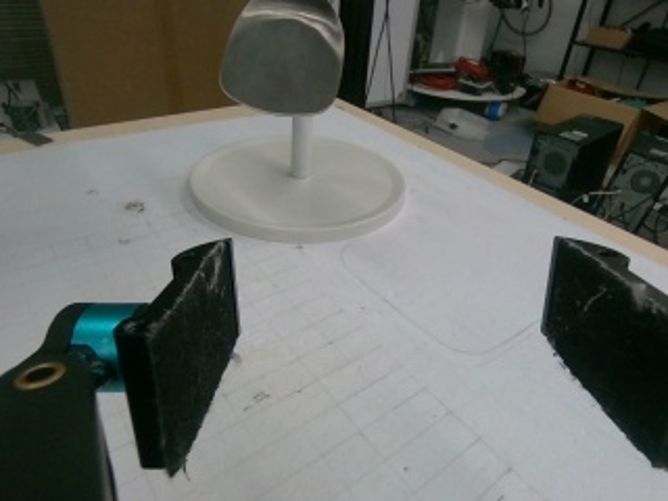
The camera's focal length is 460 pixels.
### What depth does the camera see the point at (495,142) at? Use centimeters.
253.8 cm.

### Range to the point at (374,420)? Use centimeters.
23.9 cm.

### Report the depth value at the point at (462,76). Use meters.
2.884 m.

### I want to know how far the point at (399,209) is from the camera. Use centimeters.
41.9 cm.

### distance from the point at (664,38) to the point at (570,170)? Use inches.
60.2 in.

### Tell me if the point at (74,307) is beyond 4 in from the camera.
No.

